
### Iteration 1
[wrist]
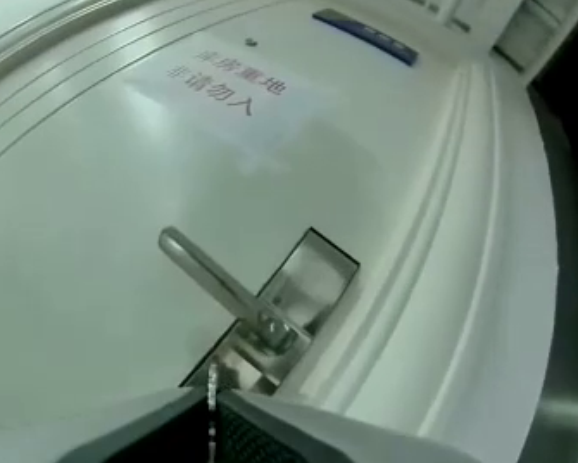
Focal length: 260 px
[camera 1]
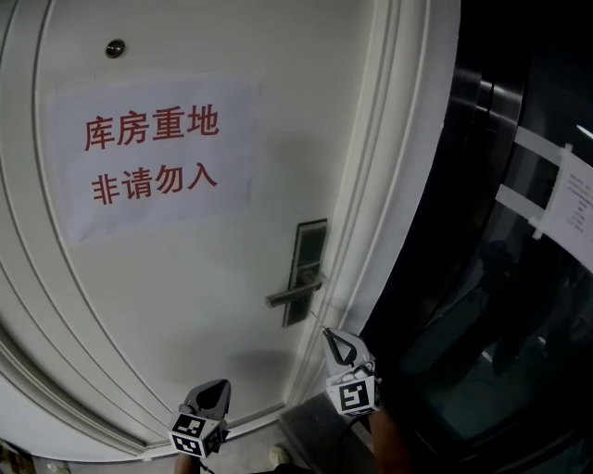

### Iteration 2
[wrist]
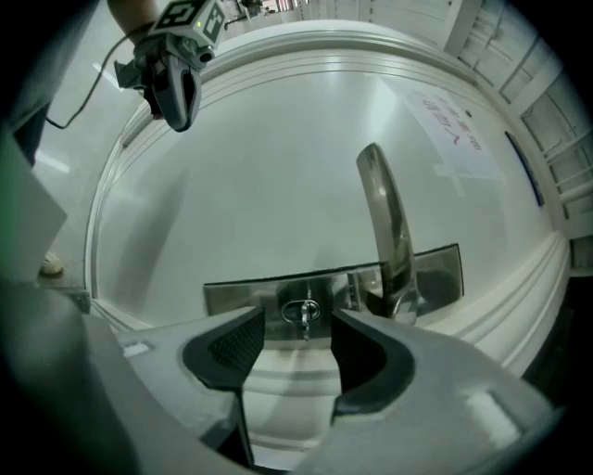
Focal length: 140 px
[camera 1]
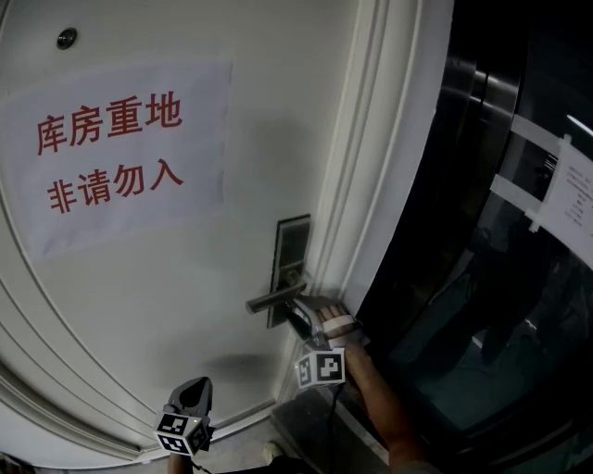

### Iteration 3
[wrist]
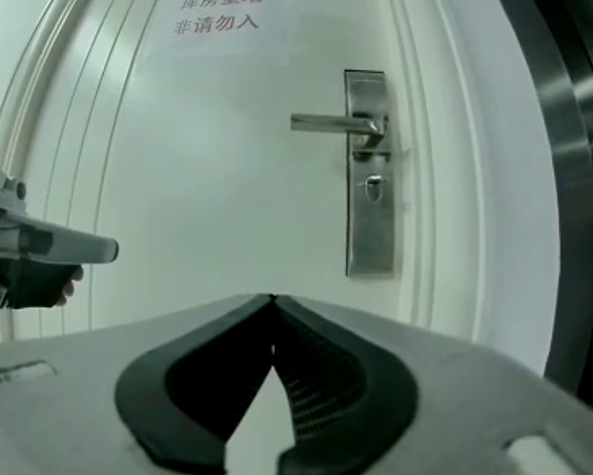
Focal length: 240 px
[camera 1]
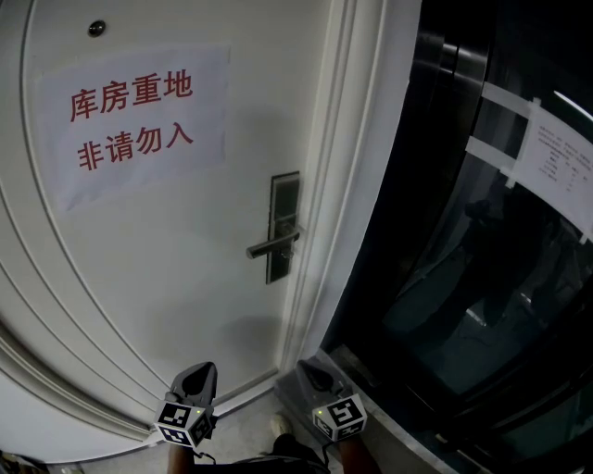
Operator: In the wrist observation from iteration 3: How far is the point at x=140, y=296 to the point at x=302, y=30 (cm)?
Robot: About 55.5 centimeters.
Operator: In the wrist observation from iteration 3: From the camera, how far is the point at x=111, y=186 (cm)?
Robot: Roughly 36.3 centimeters.
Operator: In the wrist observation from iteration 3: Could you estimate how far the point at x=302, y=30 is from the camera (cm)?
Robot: 33.9 centimeters or so.
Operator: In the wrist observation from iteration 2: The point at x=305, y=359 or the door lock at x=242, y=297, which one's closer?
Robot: The point at x=305, y=359 sits closer.
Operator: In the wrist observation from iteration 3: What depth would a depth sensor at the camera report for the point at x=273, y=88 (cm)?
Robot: Approximately 35.0 centimeters.
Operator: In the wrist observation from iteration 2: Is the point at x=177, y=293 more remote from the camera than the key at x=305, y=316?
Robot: yes
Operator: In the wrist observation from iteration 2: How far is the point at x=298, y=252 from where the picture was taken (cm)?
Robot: 15.5 centimeters or so.
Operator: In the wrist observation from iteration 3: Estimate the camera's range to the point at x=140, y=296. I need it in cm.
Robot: I'd say 37.6 centimeters.
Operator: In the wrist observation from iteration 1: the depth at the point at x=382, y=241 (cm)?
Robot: The point at x=382, y=241 sits about 32.1 centimeters away.
